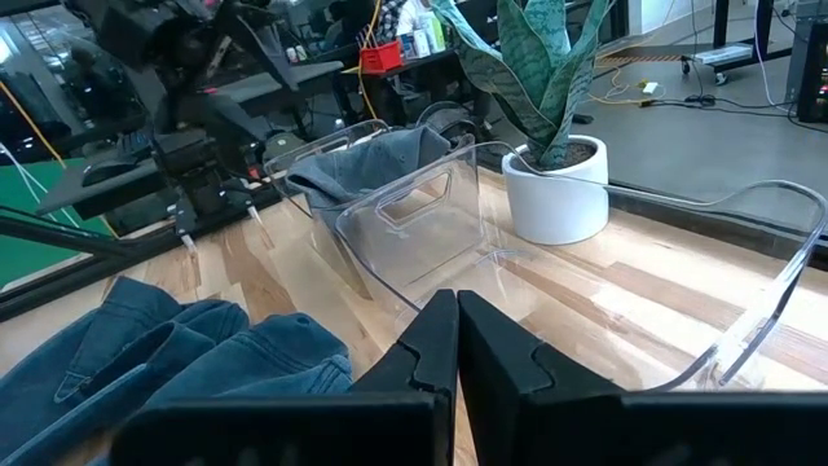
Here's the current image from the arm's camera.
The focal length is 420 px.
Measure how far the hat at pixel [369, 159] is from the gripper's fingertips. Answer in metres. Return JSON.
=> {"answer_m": 0.378}
